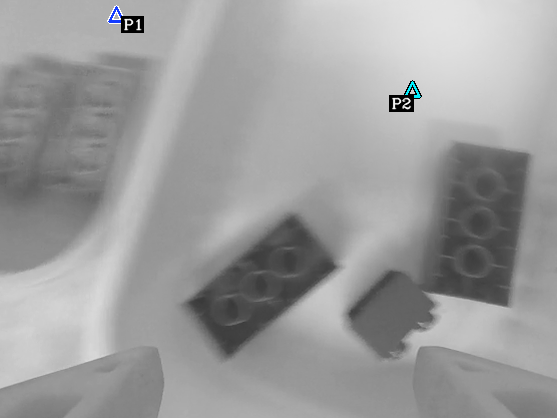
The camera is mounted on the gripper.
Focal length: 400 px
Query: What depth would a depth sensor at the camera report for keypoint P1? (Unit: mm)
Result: 217
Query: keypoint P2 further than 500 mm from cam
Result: No
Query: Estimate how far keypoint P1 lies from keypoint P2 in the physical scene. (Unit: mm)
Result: 163
